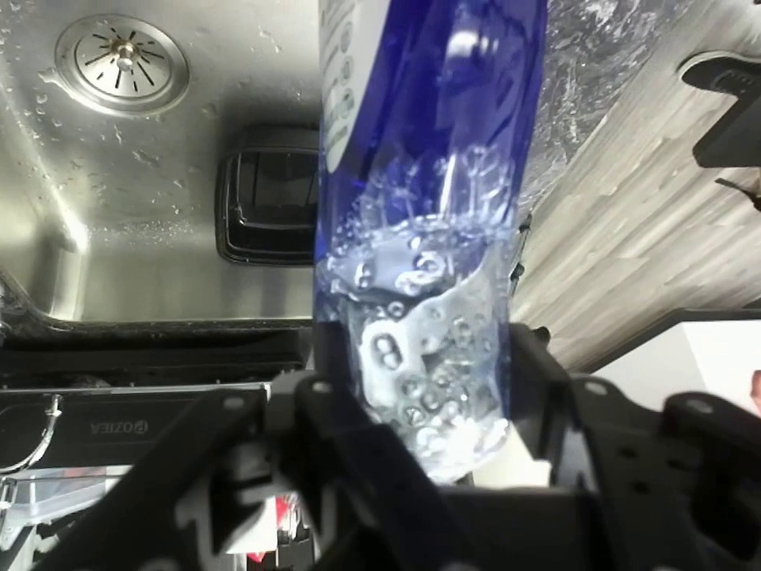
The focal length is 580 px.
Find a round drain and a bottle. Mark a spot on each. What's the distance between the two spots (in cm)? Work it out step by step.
Round drain: pixel (122, 66), depth ~ 52.9 cm
Bottle: pixel (433, 62), depth ~ 15.1 cm
Difference across the image ~ 25.4 cm
Depth difference = 52.9 - 15.1 = 37.8 cm
Distance = sqrt(difference across the image**2 + depth difference**2) = sqrt(25.4**2 + 37.8**2) = 45.5 cm
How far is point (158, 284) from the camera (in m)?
0.75
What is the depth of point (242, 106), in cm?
57.6
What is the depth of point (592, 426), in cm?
10.5
